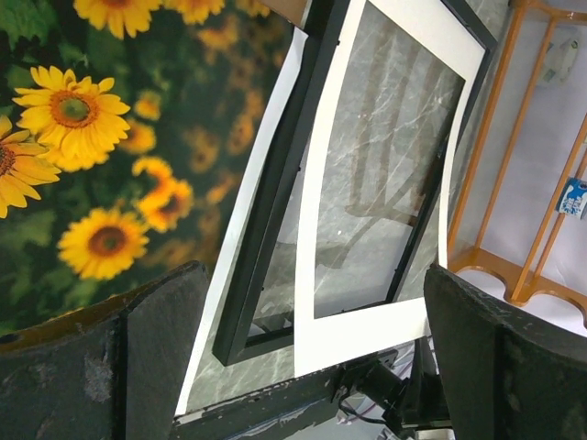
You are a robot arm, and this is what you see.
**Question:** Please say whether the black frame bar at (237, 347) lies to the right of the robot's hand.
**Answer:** No.

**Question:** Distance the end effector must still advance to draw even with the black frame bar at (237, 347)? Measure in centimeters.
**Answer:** Approximately 7.3cm.

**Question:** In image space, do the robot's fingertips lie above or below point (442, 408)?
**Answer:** Above.

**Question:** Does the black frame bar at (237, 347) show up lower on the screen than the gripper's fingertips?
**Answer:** Yes.

